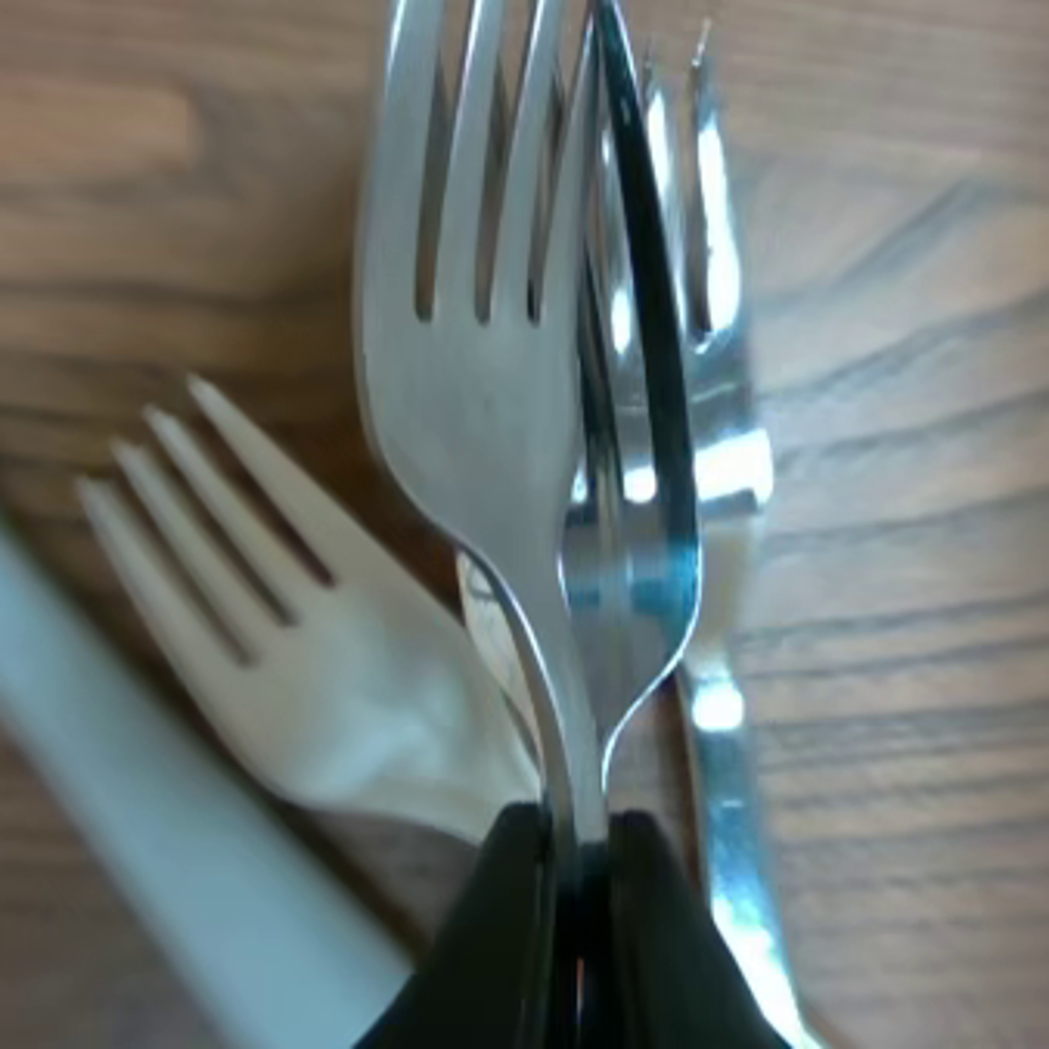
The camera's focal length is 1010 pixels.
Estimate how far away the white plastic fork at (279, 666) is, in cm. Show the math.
Physical span ≈ 2.9 cm
Edges: (218, 728), (389, 556)
Span in pixels = √((389 - 218)² + (728 - 556)²) = 243 px
Depth = focal length · physical span / span in pixels = 1010 · 2.9 / 243 = 12.1 cm
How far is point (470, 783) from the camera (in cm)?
11.7
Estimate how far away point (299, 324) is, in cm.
12.8
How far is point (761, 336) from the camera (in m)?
0.134
